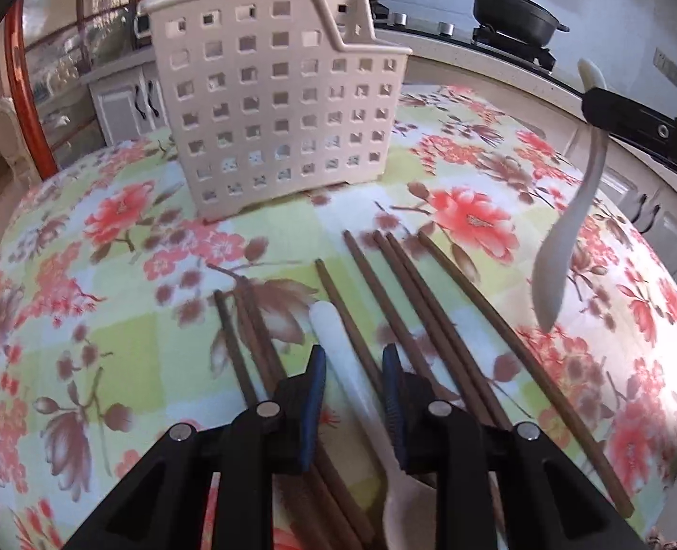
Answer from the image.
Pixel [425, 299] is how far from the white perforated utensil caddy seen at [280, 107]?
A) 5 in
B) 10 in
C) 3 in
A
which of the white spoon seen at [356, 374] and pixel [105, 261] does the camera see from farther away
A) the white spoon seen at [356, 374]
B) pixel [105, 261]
B
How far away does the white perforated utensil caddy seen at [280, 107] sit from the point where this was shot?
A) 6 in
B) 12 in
A
